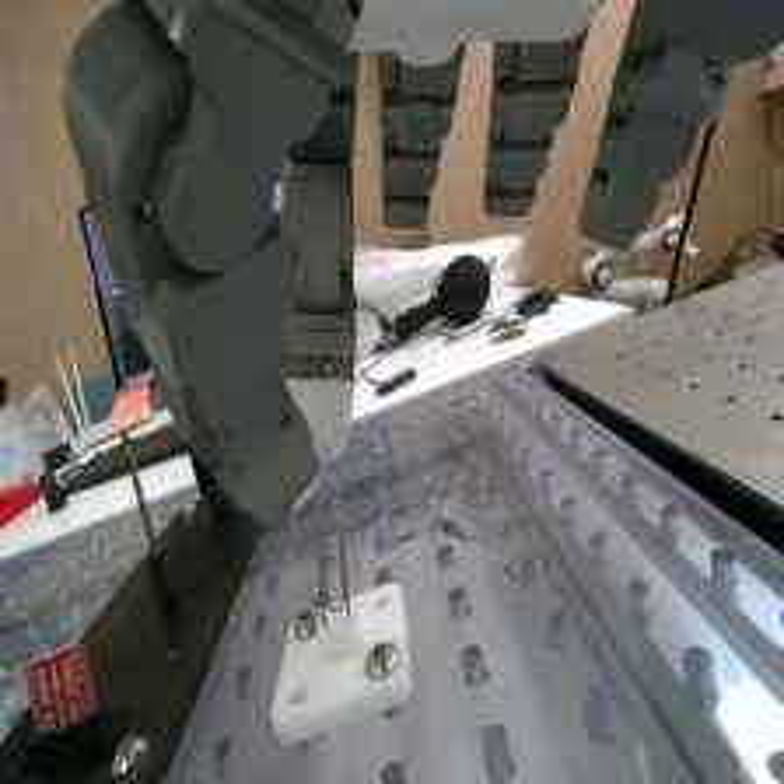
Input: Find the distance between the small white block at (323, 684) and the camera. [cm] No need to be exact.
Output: 13 centimetres
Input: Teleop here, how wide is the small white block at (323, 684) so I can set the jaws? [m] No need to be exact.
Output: 0.03 metres
